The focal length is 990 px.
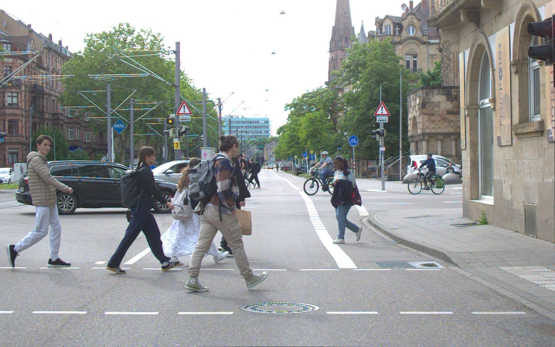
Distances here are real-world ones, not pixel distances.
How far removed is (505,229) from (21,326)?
12399 mm

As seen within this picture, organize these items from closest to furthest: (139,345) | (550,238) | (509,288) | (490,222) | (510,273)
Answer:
(139,345)
(509,288)
(510,273)
(550,238)
(490,222)

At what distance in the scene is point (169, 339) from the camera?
26.8 feet

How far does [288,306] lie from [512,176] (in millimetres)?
10063

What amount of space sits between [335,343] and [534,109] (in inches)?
429

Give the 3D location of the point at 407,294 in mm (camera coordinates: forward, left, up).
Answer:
(10998, -1463, -1370)

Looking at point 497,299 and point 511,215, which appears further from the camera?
point 511,215

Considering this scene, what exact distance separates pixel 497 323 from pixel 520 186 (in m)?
9.81

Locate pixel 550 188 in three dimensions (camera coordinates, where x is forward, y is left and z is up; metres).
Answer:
(16.43, -4.55, -0.30)

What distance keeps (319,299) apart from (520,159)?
9025 millimetres

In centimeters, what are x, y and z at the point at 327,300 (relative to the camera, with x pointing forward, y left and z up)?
(1067, -55, -139)

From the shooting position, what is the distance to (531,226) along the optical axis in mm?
17617

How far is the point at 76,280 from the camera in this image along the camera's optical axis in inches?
476

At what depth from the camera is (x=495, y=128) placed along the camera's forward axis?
72.5 feet

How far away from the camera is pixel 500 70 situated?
19.8 metres

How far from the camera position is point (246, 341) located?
8.15 metres

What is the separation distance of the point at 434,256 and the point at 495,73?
721cm

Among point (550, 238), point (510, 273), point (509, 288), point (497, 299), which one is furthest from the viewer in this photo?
point (550, 238)

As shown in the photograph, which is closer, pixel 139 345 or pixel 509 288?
pixel 139 345

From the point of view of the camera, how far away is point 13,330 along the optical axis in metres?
8.61

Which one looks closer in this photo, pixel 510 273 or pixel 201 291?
pixel 201 291

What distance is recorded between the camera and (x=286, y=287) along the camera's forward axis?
11654 millimetres

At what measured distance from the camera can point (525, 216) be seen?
18.1 meters
